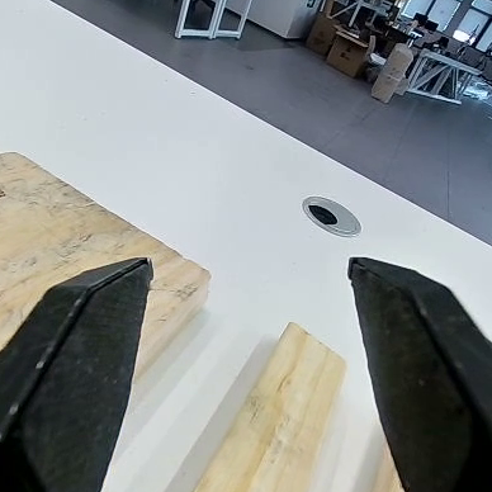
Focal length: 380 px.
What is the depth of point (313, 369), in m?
0.181
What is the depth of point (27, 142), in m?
0.276
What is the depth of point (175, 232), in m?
0.259
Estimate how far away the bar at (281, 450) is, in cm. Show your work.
True size ≈ 3.4 cm
Edges: (233, 423), (314, 469)
Apparent size = √((314 - 233)² + (469 - 423)²) = 93 px
Depth = focal length × true size / apparent size = 380 × 3.4 / 93 = 13.9 cm
